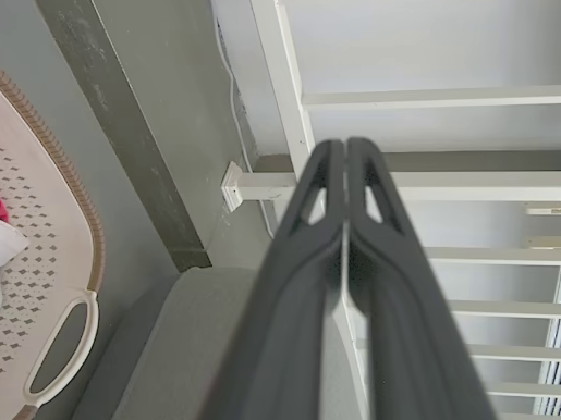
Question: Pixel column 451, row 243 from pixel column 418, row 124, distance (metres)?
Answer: Around 0.31 m

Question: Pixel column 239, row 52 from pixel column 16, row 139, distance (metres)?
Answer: Around 0.65 m

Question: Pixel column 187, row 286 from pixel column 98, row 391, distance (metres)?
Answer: Around 0.17 m

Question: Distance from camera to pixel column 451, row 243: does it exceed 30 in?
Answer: Yes

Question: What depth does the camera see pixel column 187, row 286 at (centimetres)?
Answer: Around 79 cm

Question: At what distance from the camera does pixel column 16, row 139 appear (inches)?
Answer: Around 19 in

